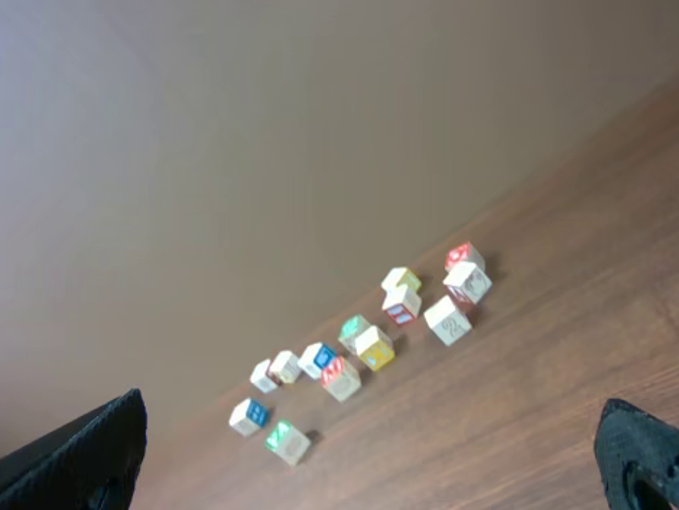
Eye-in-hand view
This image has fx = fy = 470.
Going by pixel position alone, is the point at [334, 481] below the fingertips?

yes

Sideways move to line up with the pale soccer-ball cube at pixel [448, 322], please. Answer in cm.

7.0 cm to the right

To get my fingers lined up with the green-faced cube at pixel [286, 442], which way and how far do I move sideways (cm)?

8.7 cm to the left

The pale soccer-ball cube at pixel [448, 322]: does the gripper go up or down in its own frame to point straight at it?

down

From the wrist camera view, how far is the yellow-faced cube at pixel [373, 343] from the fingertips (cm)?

40.1 cm

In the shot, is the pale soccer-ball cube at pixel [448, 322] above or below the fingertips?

above

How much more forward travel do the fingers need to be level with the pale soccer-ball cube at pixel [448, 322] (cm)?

29.7 cm

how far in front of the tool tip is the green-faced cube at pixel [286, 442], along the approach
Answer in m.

0.276 m

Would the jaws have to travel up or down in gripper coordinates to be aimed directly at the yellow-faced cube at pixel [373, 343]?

down

